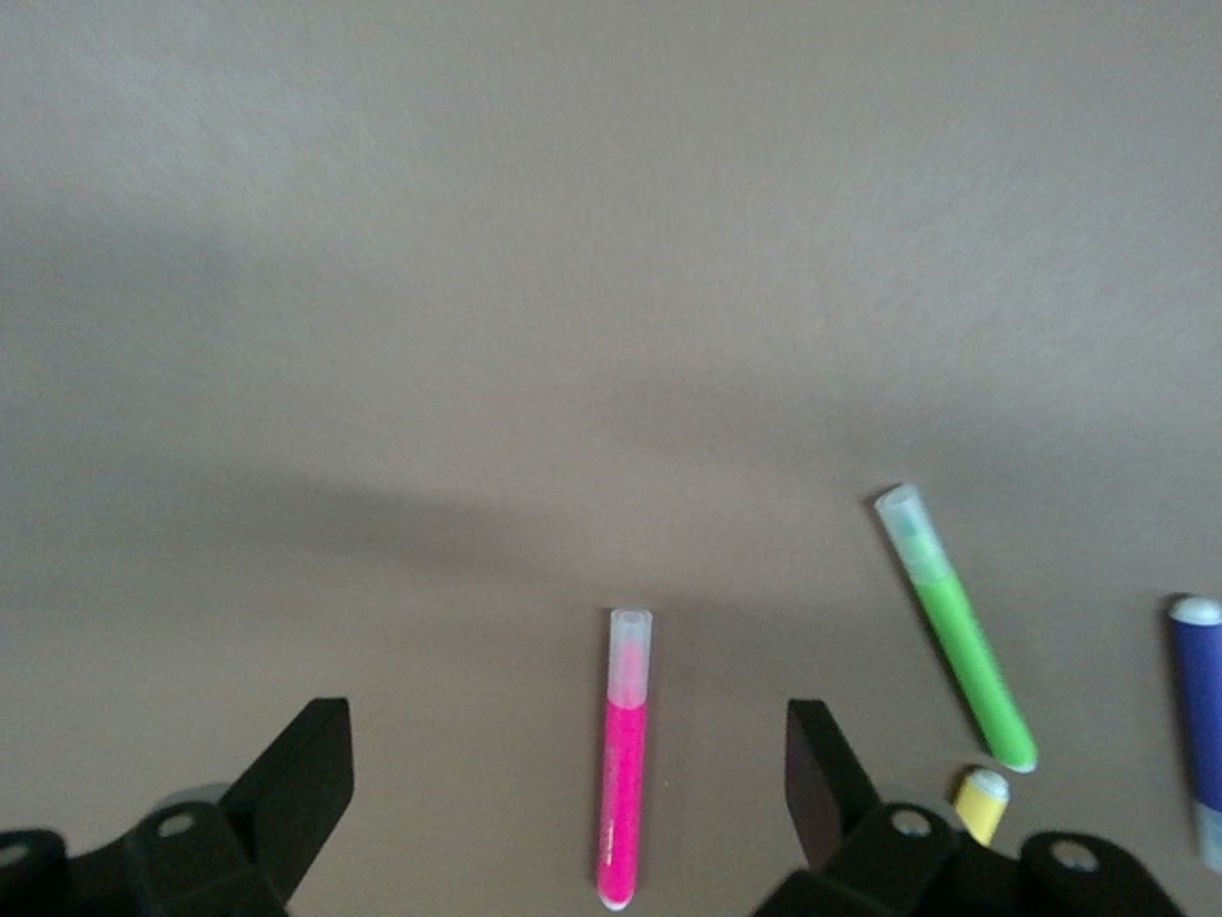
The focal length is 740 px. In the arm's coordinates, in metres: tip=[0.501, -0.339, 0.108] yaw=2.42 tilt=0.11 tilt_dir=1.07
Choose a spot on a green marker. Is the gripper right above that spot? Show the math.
Green marker: pixel (919, 545)
Going straight down, the gripper lands at: (581, 572)
Offset right in the picture ≈ 0.125 m
Offset up in the picture ≈ 0.010 m
Picture right, in the arm's axes = (cos(yaw), sin(yaw)) = (cos(2.42), sin(2.42)) = (-0.751, 0.661)
Picture up, in the arm's axes = (-sin(yaw), cos(yaw)) = (-0.661, -0.751)
Move = offset right × picture right + offset up × picture up = 0.125 × (-0.751, 0.661) + 0.010 × (-0.661, -0.751) = (-0.100, 0.075) m
Goal = tip + move = (0.501, -0.339) + (-0.100, 0.075) = (0.401, -0.264) m
Length of the move = √((-0.100)² + 0.075²) = 0.125 m
Lined up (within 0.02 m)? 0.125 ≥ 0.02, so no
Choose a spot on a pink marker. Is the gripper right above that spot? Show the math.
Pink marker: pixel (631, 625)
Going straight down, the gripper lands at: (581, 572)
Offset right in the picture ≈ 0.018 m
Offset up in the picture ≈ -0.020 m
Picture right, in the arm's axes = (cos(yaw), sin(yaw)) = (cos(2.42), sin(2.42)) = (-0.751, 0.661)
Picture up, in the arm's axes = (-sin(yaw), cos(yaw)) = (-0.661, -0.751)
Move = offset right × picture right + offset up × picture up = 0.018 × (-0.751, 0.661) + (-0.020) × (-0.661, -0.751) = (0.000, 0.027) m
Goal = tip + move = (0.501, -0.339) + (0.000, 0.027) = (0.501, -0.312) m
Length of the move = √(0.000² + 0.027²) = 0.027 m
Lined up (within 0.02 m)? 0.027 ≥ 0.02, so no
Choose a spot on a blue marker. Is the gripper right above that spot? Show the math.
Blue marker: pixel (1194, 616)
Going straight down, the gripper lands at: (581, 572)
Offset right in the picture ≈ 0.237 m
Offset up in the picture ≈ -0.024 m
Picture right, in the arm's axes = (cos(yaw), sin(yaw)) = (cos(2.42), sin(2.42)) = (-0.751, 0.661)
Picture up, in the arm's axes = (-sin(yaw), cos(yaw)) = (-0.661, -0.751)
Move = offset right × picture right + offset up × picture up = 0.237 × (-0.751, 0.661) + (-0.024) × (-0.661, -0.751) = (-0.162, 0.175) m
Goal = tip + move = (0.501, -0.339) + (-0.162, 0.175) = (0.339, -0.164) m
Length of the move = √((-0.162)² + 0.175²) = 0.238 m
Lined up (within 0.02 m)? 0.238 ≥ 0.02, so no
